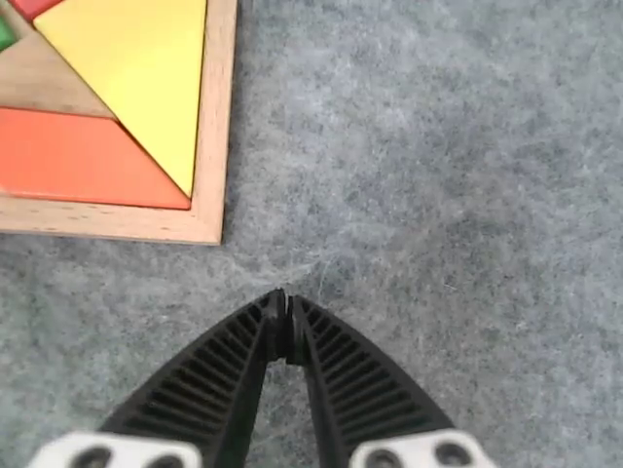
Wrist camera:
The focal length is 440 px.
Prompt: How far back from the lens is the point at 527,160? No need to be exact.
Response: 0.16 m

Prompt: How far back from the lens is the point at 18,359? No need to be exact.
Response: 0.12 m

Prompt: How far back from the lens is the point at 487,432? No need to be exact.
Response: 0.15 m

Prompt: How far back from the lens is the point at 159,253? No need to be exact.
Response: 0.14 m

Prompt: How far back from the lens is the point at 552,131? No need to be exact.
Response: 0.17 m

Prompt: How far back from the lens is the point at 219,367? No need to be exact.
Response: 0.10 m

